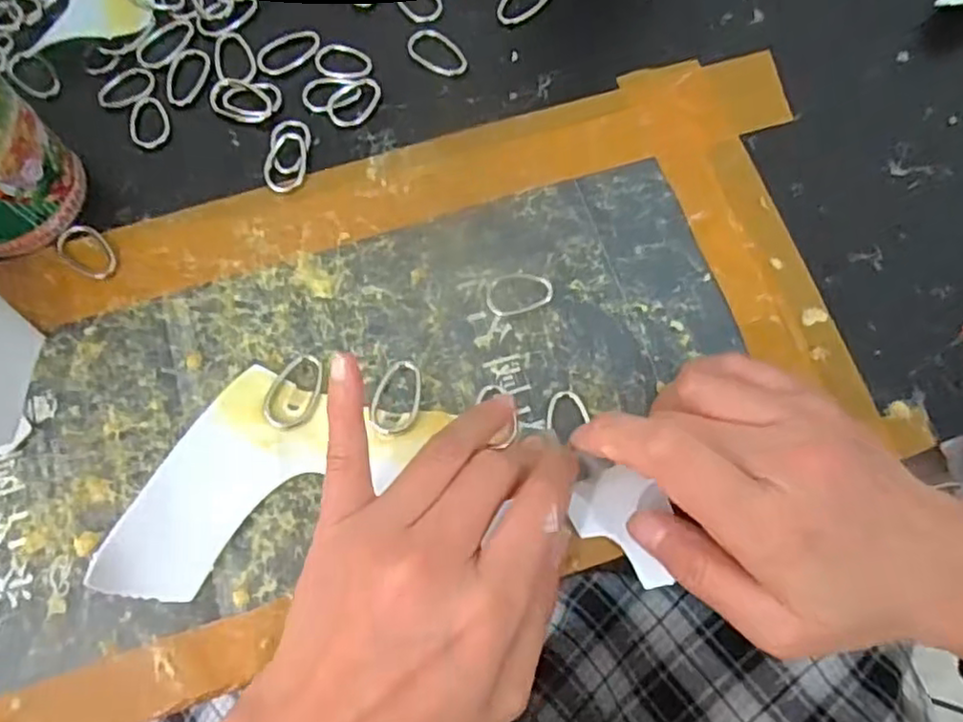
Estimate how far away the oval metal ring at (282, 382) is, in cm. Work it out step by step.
Opposite edges: (313, 355), (276, 428)
Physical size ~ 3.4 cm
Size in the image = sqrt((313 - 276)**2 + (428 - 355)**2) = 82 px
Focal length ~ 690 px
Distance = focal length * physical size / size in the image = 690 * 3.4 / 82 = 28.6 cm
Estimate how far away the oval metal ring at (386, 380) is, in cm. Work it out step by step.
Opposite edges: (410, 360), (385, 435)
Physical size ~ 3.3 cm
Size in the image = sqrt((410 - 385)**2 + (435 - 360)**2) = 79 px
Distance = focal length * physical size / size in the image = 690 * 3.3 / 79 = 28.8 cm
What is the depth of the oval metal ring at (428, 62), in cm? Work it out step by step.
Opposite edges: (410, 36), (465, 72)
Physical size ~ 3.3 cm
Size in the image = sqrt((465 - 410)**2 + (72 - 36)**2) = 66 px
Distance = focal length * physical size / size in the image = 690 * 3.3 / 66 = 34.5 cm
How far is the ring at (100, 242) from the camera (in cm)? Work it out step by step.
Opposite edges: (62, 232), (115, 273)
Physical size ~ 3.1 cm
Size in the image = sqrt((115 - 62)**2 + (273 - 232)**2) = 67 px
Distance = focal length * physical size / size in the image = 690 * 3.1 / 67 = 31.9 cm
